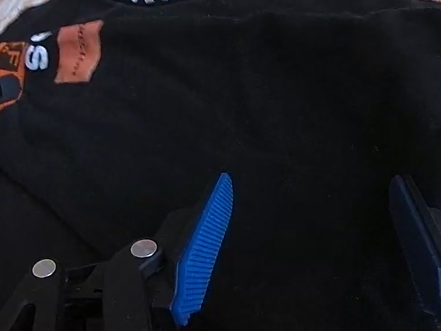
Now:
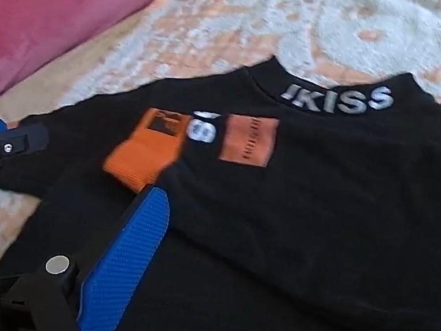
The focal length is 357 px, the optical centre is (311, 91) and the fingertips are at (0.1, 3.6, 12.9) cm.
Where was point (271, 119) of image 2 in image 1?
[95, 22]
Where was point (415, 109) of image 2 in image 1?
out of view
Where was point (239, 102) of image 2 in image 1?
[83, 13]
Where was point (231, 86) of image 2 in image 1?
out of view
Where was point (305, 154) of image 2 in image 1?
[126, 55]
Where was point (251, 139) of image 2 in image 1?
[81, 51]
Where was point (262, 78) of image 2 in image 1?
out of view
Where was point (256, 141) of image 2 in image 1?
[85, 52]
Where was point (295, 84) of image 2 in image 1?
out of view
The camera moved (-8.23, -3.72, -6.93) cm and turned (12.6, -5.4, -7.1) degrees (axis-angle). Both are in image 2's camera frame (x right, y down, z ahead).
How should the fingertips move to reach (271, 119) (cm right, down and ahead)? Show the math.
In image 1: (95, 22)
Lens distortion: too large to triangulate
Depth ≈ 28.6 cm
Right of the camera = (x − centre x) × depth ÷ focal length = (271 − 311) × 28.6 ÷ 357 = -3.2 cm
Down from the camera = (y − centre y) × depth ÷ focal length = (119 − 91) × 28.6 ÷ 357 = 2.2 cm
Offset = (right, down, depth) − fingertips = (-3.2, 2.2, 28.6) − (0.1, 3.6, 12.9) = (-3.3, -1.4, 15.7) cm
Between the fingers? no
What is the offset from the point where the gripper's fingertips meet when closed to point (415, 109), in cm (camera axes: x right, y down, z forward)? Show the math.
In image 1: out of view, so can't triangulate
Depth ≈ 27.3 cm
Right of the camera ≈ 8.2 cm
Down from the camera ≈ 1.4 cm
Offset = (right, down, depth) − fingertips = (8.2, 1.4, 27.3) − (0.1, 3.6, 12.9) = (8.1, -2.2, 14.4) cm
Between the fingers? no
